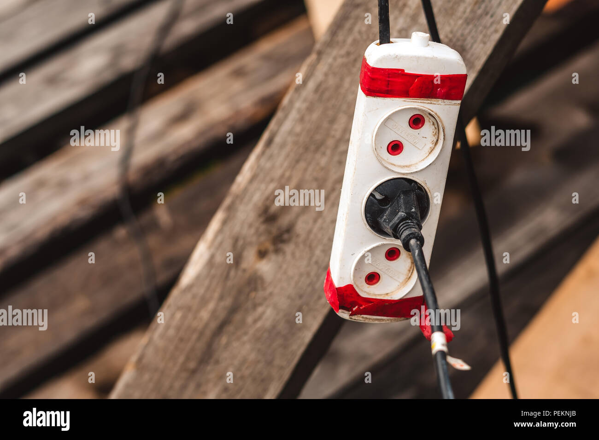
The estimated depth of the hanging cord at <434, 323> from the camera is 12.3 in.
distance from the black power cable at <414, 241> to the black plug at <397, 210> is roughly 1.0 in
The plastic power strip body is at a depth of 13.9 in.
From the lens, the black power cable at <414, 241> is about 13.4 in away.
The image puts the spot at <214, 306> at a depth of 19.8 in.
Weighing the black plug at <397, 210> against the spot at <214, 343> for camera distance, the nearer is the black plug at <397, 210>.
